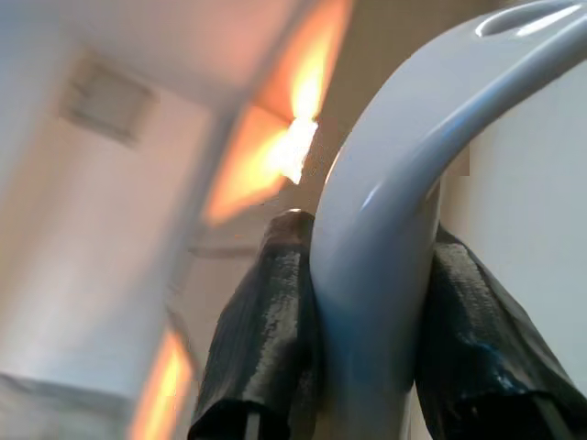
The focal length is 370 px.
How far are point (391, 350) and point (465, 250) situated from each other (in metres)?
0.02

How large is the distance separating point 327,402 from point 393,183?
0.04 meters

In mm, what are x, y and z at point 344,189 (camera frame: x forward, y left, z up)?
(62, -8, 4)

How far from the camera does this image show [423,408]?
0.219ft

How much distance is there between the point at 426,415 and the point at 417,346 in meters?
0.01

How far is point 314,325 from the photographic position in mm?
59

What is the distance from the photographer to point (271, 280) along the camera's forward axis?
0.06 meters

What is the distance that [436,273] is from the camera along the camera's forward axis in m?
0.07

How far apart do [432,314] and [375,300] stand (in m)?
0.01

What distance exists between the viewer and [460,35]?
6.7 centimetres

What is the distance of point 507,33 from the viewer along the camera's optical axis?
0.06 metres

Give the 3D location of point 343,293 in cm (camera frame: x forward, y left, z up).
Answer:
(6.0, -0.8, -1.3)

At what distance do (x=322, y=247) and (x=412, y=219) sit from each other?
15 mm

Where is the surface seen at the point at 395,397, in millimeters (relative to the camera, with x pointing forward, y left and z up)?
(70, -19, -35)

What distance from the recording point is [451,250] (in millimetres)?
68

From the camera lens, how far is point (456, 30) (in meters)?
0.07

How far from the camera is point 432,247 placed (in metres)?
0.06

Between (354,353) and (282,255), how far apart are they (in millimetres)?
21
